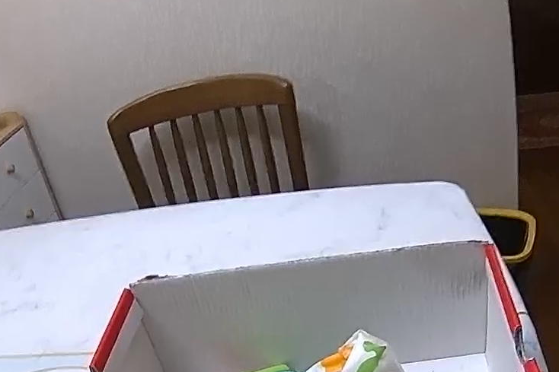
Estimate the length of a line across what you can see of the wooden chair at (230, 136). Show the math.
Real span ~ 44.7 cm
Edges: (114, 150), (300, 128)
Apparent span = sqrt((300 - 114)**2 + (150 - 128)**2) = 187 px
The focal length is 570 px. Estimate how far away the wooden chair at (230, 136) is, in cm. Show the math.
Depth = focal length * real span / apparent span = 570 * 44.7 / 187 = 136.3 cm
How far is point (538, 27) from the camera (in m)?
2.542
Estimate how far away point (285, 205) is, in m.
0.733
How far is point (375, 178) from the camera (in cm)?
146.7
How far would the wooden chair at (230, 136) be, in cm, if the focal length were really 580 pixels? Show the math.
Depth = focal length * real span / apparent span = 580 * 44.7 / 187 = 138.6 cm
